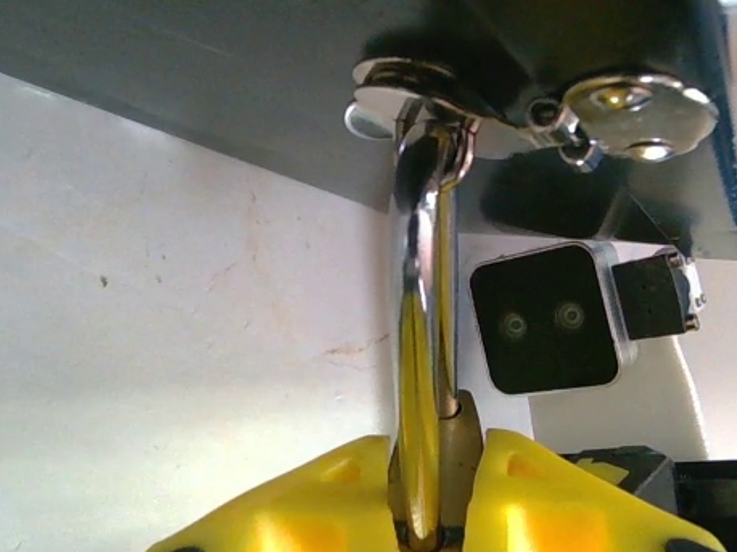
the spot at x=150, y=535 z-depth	11.7 cm
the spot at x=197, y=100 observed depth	8.6 cm
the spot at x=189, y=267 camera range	11.8 cm
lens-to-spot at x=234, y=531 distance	7.0 cm
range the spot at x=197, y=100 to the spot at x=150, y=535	7.8 cm
